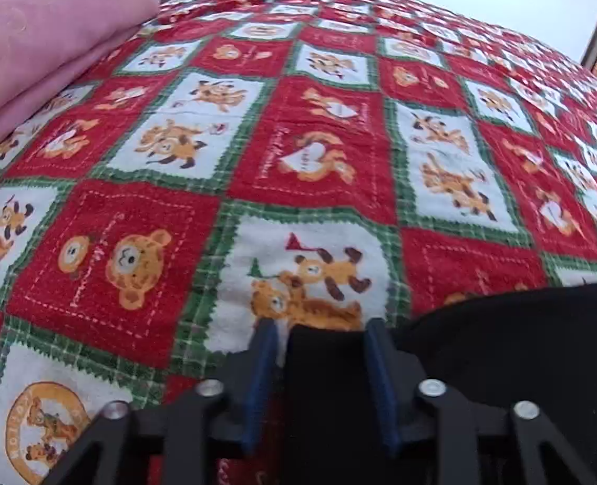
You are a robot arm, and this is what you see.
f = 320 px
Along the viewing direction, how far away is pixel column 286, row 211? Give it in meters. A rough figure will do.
Around 0.16 m.
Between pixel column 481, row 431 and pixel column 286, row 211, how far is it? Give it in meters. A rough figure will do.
Around 0.13 m.
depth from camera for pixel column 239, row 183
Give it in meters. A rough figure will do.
Around 0.17 m.
